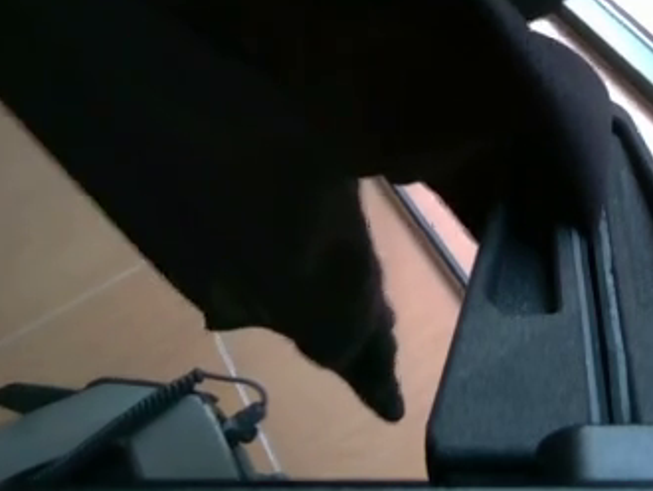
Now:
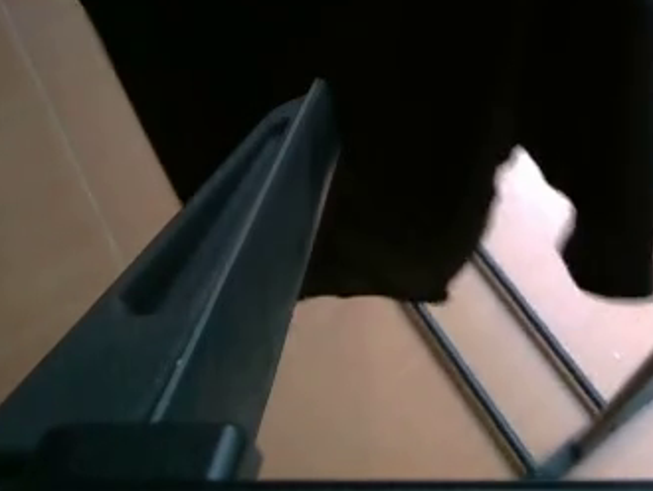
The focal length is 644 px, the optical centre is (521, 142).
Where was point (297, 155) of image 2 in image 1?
on the gripper
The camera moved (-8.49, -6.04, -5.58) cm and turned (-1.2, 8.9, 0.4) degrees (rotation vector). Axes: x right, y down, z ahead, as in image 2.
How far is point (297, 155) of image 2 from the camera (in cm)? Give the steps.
Match in image 1: it moves with the camera, so can't triangulate
Depth ≈ 12.2 cm
